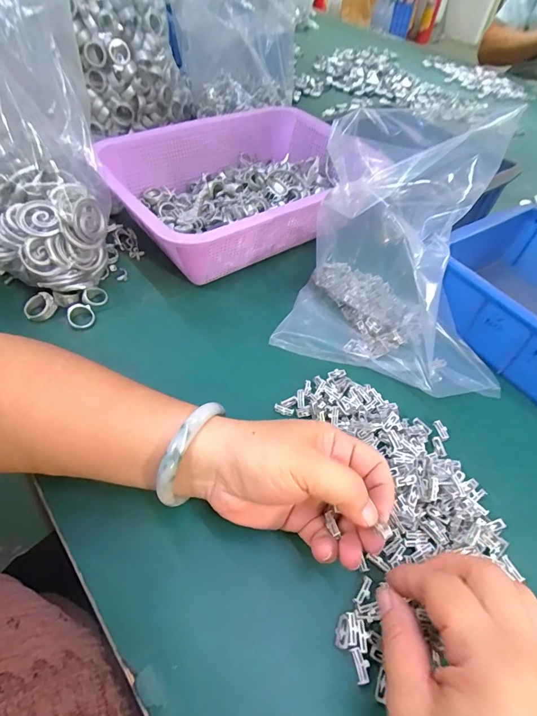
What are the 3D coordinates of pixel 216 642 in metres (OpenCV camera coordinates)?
(-0.030, 0.164, 0.223)

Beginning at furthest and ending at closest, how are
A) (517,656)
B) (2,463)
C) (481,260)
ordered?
(481,260) > (2,463) > (517,656)

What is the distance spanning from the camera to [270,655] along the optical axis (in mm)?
221

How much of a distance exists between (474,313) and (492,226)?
0.112 metres

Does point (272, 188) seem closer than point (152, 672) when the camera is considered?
No

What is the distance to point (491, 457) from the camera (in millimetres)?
311

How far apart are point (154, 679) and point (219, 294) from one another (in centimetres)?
31.2

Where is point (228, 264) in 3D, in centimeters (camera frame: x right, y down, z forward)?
(-4.2, -9.7, 40.0)

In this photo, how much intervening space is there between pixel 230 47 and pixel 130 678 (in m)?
0.692

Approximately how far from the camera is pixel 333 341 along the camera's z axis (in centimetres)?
37.0

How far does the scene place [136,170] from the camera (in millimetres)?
453

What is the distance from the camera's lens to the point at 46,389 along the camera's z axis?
0.760ft

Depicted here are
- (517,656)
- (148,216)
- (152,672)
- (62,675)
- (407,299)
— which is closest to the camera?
(517,656)

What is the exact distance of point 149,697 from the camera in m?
0.205

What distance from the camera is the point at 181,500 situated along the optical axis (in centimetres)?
24.5

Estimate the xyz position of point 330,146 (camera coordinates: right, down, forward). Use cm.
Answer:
(5.5, -18.8, 34.3)

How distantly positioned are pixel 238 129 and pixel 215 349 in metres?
0.330

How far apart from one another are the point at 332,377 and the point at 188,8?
48.2 centimetres

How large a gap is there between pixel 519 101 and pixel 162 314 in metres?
0.932

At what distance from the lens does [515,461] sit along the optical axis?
311 millimetres

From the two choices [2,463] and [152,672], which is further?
[2,463]

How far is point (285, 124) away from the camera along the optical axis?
0.522m

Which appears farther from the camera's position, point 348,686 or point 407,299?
point 407,299
